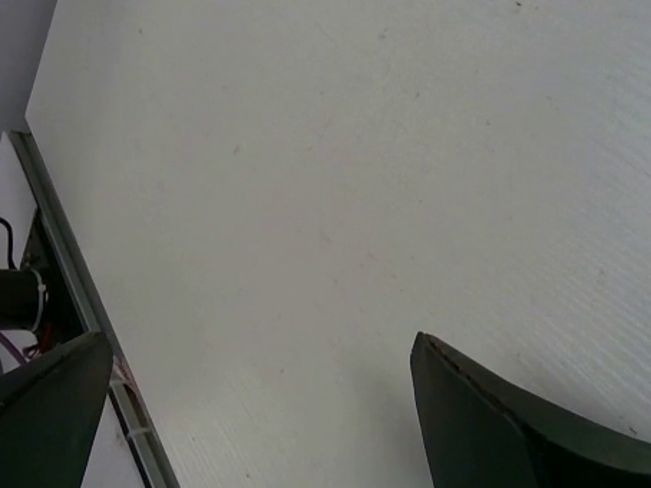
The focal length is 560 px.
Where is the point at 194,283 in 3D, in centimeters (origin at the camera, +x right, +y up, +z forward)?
(-9.1, -2.7, 38.3)

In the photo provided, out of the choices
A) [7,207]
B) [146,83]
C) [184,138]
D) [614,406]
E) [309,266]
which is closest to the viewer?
[614,406]

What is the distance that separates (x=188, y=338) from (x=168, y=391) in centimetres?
4.6

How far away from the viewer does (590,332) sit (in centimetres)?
19.8

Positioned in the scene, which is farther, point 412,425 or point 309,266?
point 309,266

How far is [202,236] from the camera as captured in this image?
0.381 metres

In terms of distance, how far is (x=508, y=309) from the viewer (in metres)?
0.220

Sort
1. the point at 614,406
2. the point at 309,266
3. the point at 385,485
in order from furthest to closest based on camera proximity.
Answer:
1. the point at 309,266
2. the point at 385,485
3. the point at 614,406

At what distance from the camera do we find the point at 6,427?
0.088 metres

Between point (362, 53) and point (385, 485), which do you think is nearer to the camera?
point (385, 485)

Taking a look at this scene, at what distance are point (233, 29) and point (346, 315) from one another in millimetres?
217

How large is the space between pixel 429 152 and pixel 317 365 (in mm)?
120

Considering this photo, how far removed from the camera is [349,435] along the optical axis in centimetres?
26.8

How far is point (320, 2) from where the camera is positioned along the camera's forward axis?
1.050 ft

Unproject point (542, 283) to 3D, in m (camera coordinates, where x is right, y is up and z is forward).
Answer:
(0.080, -0.015, 0.212)

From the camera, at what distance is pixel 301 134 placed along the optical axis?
0.319 metres

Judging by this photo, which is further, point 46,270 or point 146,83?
point 46,270

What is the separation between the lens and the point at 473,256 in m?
0.234

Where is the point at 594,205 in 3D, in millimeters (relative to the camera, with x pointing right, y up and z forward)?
(93, 13, 203)

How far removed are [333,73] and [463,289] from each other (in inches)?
5.51

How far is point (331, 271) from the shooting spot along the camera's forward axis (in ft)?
0.952

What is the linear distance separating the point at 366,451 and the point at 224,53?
27.3cm

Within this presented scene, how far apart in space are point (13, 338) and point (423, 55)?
62.5 centimetres
